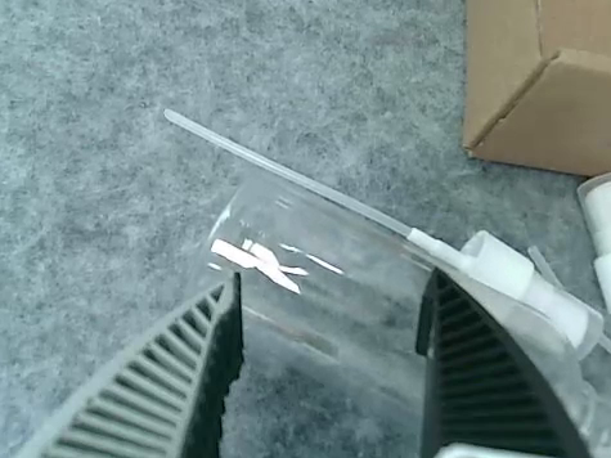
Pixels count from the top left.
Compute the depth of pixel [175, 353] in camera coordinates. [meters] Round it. 0.10 metres
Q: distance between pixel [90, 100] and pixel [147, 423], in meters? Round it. 0.14 metres
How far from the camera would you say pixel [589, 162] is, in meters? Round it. 0.20 metres
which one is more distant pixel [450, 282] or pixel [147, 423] pixel [450, 282]
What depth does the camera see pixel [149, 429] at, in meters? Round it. 0.09 metres
